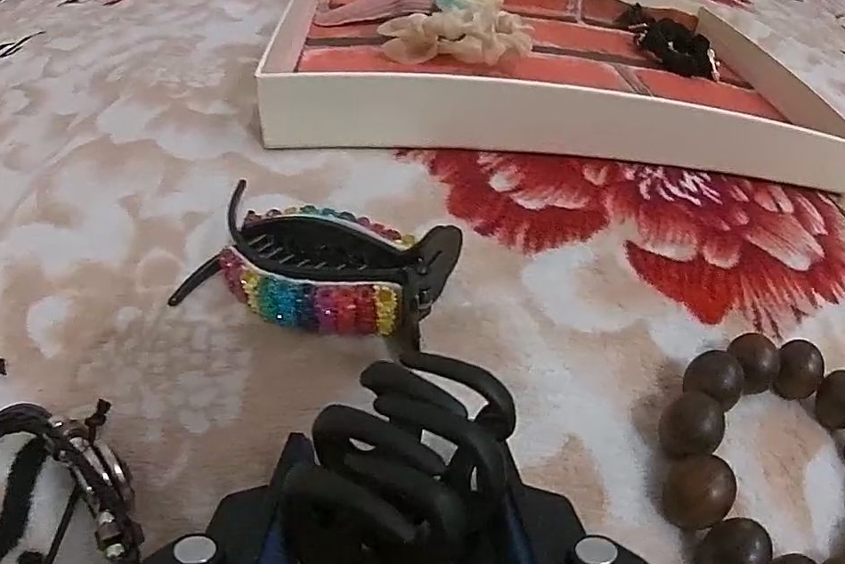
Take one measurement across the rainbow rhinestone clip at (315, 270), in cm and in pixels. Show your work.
Real span ~ 3.8 cm
Endpoints: (303, 330), (329, 210)
Span in pixels = sqrt((329 - 303)**2 + (330 - 210)**2) = 123 px
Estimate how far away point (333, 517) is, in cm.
8.9
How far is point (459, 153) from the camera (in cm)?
22.9
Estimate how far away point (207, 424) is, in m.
0.140
